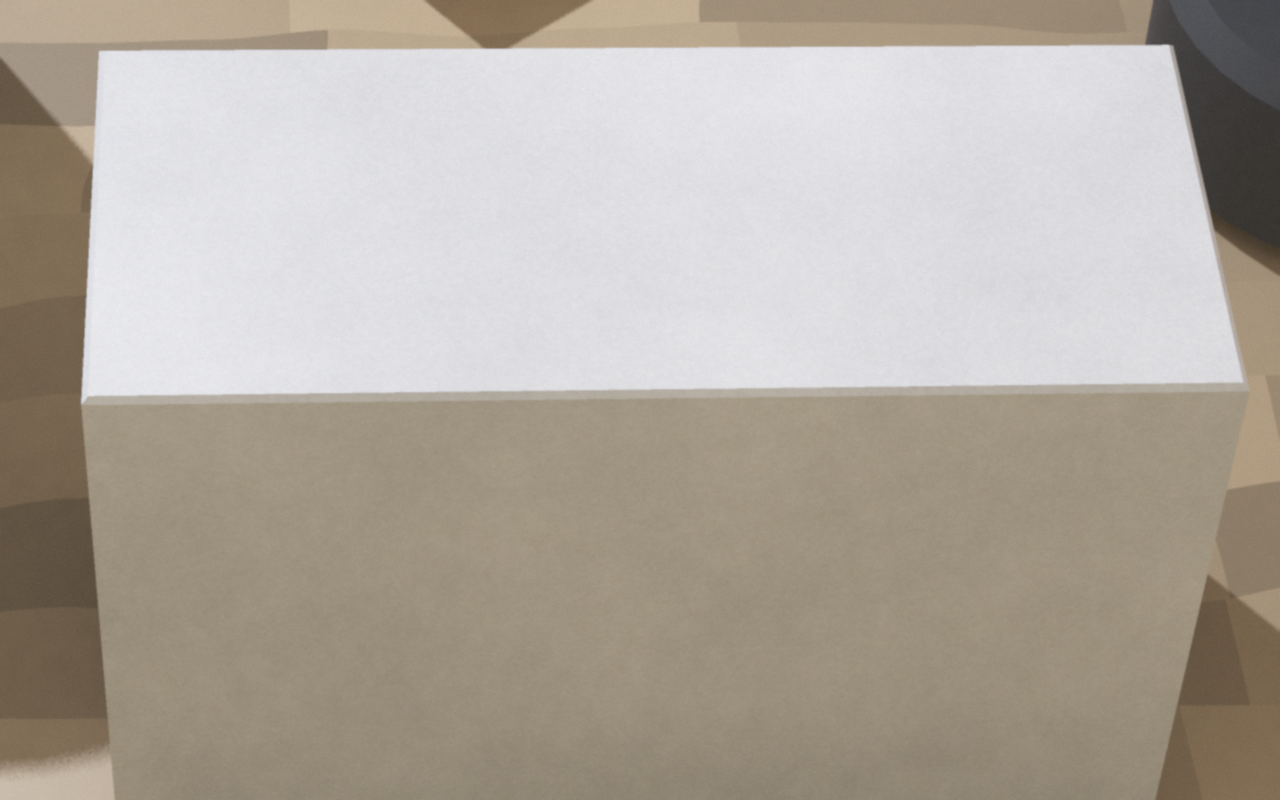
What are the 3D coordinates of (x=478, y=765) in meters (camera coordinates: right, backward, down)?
(-0.022, -0.537, 0.049)

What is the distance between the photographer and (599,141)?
515 mm

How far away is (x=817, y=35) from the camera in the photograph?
663 mm

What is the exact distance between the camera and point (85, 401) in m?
0.48

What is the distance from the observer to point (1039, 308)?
0.50 meters

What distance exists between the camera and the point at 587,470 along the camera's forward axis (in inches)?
19.47

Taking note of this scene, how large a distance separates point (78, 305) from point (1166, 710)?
0.18m

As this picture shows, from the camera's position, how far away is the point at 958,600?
0.52 metres

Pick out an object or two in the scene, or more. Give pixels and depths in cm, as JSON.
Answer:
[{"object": "box", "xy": [651, 421], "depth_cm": 48.9}]

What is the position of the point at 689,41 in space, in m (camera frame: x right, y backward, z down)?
(0.008, -0.661, -0.060)

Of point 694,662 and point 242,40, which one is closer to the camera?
point 694,662

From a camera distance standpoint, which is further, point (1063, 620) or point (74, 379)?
point (74, 379)

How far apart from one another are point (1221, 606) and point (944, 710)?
0.217 ft

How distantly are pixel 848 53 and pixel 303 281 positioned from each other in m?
0.08

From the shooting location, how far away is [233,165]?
509 millimetres

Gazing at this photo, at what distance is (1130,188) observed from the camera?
1.685 ft

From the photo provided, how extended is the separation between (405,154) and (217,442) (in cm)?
4.9

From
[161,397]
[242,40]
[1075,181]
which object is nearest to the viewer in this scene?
[161,397]
